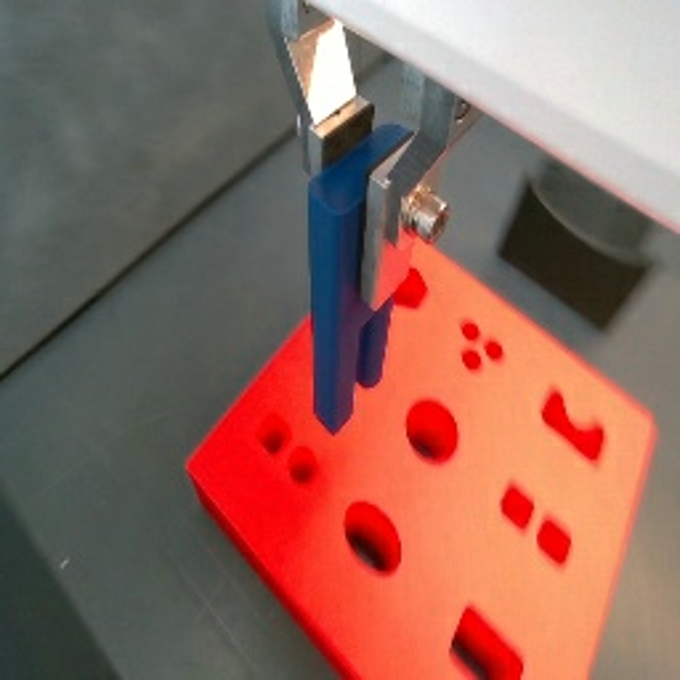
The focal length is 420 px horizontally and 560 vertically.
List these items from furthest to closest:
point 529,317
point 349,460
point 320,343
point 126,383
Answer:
point 529,317, point 126,383, point 349,460, point 320,343

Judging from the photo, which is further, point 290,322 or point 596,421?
point 290,322

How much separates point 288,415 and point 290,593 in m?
0.08

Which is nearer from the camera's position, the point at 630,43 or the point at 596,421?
the point at 630,43

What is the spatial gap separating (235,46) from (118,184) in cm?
16.7

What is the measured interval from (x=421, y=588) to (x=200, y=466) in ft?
0.46

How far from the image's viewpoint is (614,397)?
11.70 inches

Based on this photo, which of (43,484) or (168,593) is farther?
(43,484)

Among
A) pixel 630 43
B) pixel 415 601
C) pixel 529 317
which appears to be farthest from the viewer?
pixel 529 317

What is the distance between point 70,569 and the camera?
269mm

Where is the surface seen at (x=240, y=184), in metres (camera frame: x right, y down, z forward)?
(-0.098, -0.127, 0.445)

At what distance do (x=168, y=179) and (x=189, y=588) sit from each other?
0.28 meters

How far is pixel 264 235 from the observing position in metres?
0.41

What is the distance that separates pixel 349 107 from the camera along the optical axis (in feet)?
0.43

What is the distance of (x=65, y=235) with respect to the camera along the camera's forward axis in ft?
1.13

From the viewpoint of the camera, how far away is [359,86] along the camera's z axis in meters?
0.55

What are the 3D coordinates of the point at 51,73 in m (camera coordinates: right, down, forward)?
(-0.228, -0.165, 0.335)

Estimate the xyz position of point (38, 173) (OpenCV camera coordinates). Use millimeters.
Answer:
(-237, -102, 332)

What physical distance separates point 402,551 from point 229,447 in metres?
0.12

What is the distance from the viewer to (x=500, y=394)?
0.959 ft

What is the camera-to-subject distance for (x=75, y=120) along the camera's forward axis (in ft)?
1.14

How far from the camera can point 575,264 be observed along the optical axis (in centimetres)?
37.6
